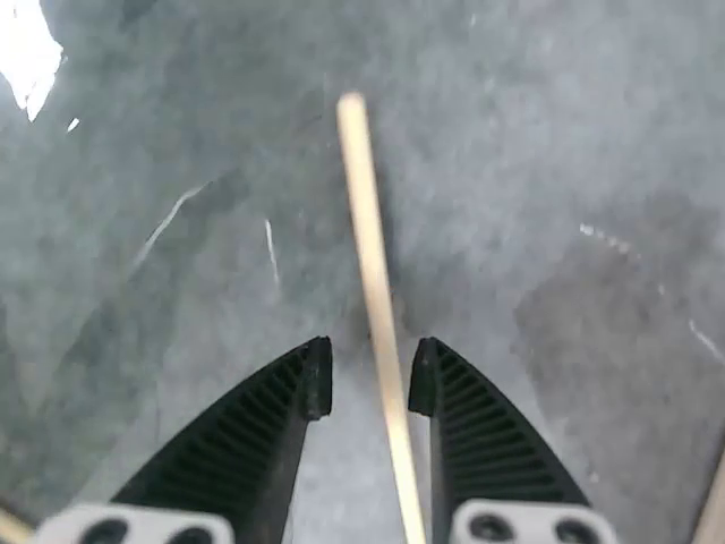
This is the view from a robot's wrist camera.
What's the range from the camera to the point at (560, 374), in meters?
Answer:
0.142 meters.
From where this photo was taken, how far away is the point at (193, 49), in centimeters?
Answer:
10.8 centimeters.
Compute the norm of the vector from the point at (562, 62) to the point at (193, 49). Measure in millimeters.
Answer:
79 millimeters.
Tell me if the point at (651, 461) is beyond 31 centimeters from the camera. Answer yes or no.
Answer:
No.
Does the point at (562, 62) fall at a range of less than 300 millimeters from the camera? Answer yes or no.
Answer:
Yes.
